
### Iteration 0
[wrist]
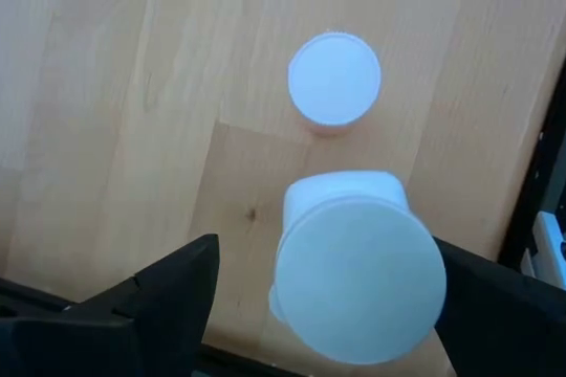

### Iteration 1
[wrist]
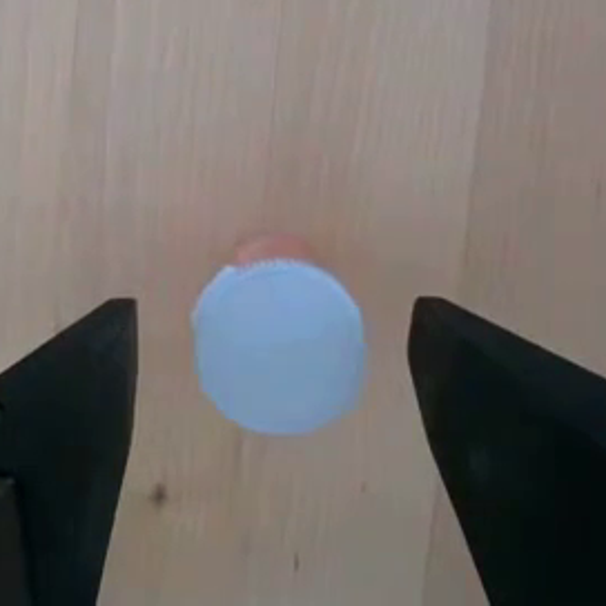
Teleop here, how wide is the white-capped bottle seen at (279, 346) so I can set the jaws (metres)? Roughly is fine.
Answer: 0.03

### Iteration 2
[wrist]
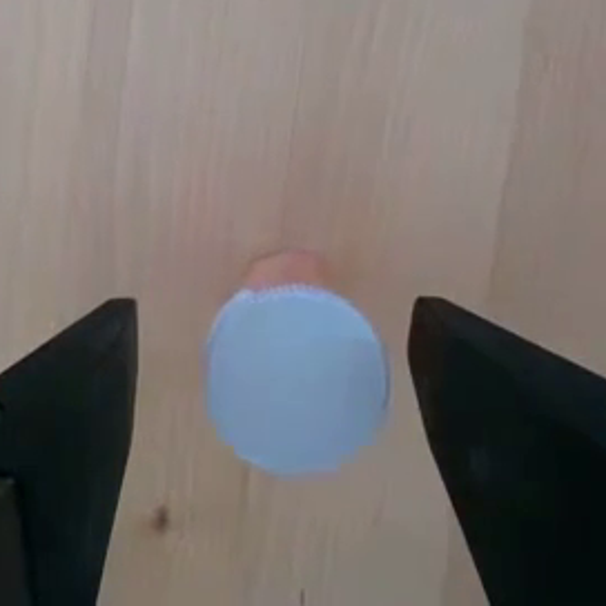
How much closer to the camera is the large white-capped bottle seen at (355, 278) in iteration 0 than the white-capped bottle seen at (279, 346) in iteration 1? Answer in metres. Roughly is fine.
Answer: 0.03
